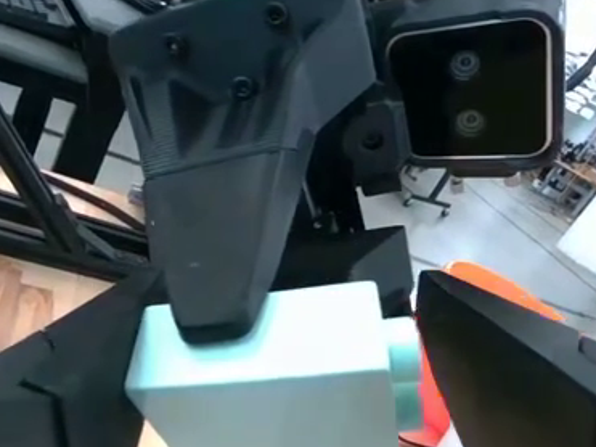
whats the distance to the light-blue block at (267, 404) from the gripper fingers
About 35 mm
